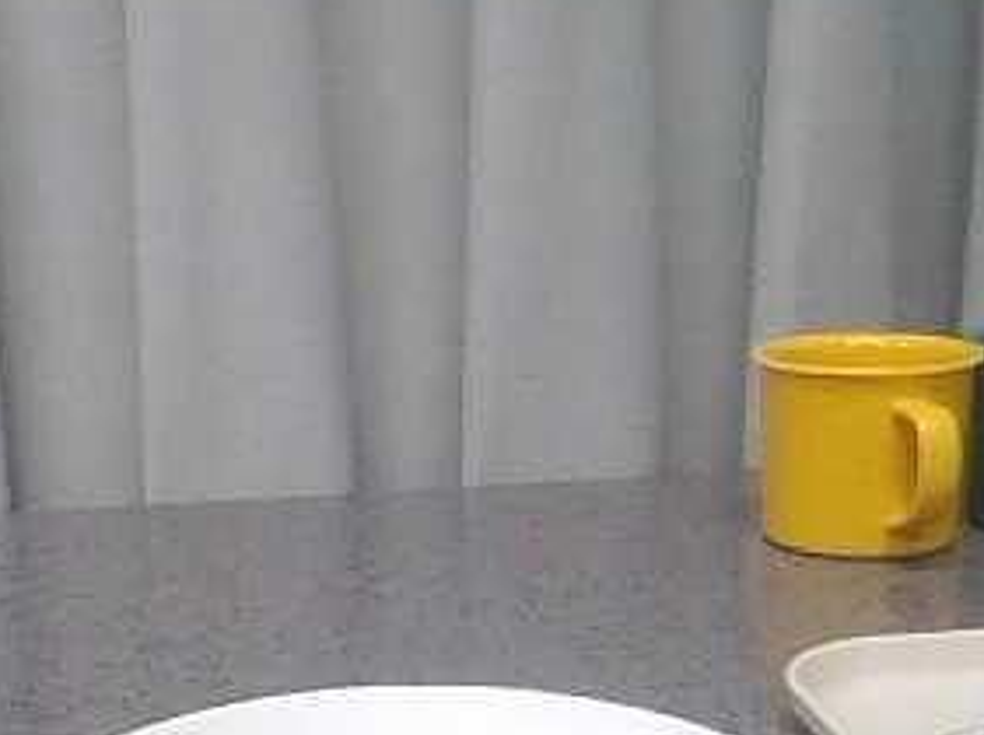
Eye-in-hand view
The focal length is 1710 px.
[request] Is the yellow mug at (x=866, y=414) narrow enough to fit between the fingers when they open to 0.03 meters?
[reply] No
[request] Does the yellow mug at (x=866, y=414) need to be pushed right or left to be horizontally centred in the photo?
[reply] left
